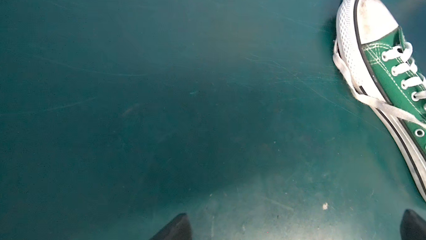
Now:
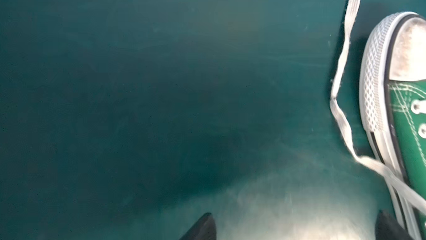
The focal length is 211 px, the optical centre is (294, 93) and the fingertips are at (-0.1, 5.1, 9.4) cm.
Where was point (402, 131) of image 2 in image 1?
[381, 77]
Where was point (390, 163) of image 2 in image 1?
[379, 99]
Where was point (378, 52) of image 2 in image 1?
[348, 27]
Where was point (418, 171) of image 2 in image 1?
[399, 99]
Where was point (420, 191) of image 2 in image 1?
[404, 109]
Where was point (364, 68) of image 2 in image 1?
[341, 43]
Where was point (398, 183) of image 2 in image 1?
[389, 107]
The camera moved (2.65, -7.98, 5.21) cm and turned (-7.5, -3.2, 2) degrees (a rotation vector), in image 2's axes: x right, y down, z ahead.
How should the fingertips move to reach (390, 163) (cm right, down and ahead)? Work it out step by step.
Same point in image 1: (379, 99)
Lens distortion: small
Corrected for the turn = (379, 99) rotated by (7.5, 3.2, -2) degrees = (393, 68)
Shift in y = 68 - 163 = -95 px
Pixels from centre = 68 - 93 = -25 px
Depth = (focal length · move down - pixels from centre · move ahead) / shift = (211 · (-7.98) - (-25) · 5.21) / (-95) = (-1683.78 - (-130.25)) / (-95) = -1553.53 / (-95) = 16.4 cm
Right of the camera ≈ 7.5 cm
Down from the camera ≈ 5.0 cm
Offset = (right, down, depth) - fingertips = (7.5, 5.0, 16.4) - (-0.1, 5.1, 9.4) = (7.6, -0.1, 7.0) cm
Between the fingers? no
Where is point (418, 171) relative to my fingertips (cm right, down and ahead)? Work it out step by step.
Same point in image 1: (399, 99)
Lens distortion: small
Corrected for the turn = (399, 99) rotated by (7.5, 3.2, -2) degrees = (415, 67)
Shift in y = 67 - 171 = -104 px
Pixels from centre = 67 - 93 = -26 px
Depth = (focal length · move down - pixels from centre · move ahead) / shift = (211 · (-7.98) - (-26) · 5.21) / (-104) = (-1683.78 - (-135.46)) / (-104) = -1548.32 / (-104) = 14.9 cm
Right of the camera ≈ 8.8 cm
Down from the camera ≈ 5.1 cm
Offset = (right, down, depth) - fingertips = (8.8, 5.1, 14.9) - (-0.1, 5.1, 9.4) = (8.9, 0.0, 5.5) cm
Between the fingers? no
